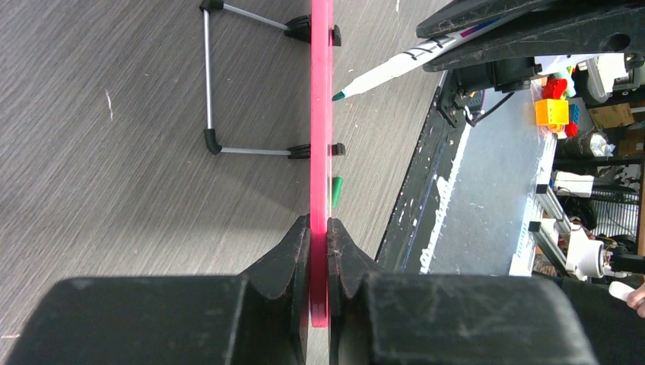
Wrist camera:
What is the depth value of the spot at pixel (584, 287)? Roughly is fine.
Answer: about 0.92 m
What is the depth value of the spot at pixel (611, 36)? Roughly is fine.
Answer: about 0.14 m
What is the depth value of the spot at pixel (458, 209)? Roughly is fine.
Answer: about 0.63 m
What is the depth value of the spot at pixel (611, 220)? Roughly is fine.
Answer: about 2.98 m
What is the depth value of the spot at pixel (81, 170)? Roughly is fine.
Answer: about 0.26 m
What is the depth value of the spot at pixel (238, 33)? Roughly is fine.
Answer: about 0.35 m
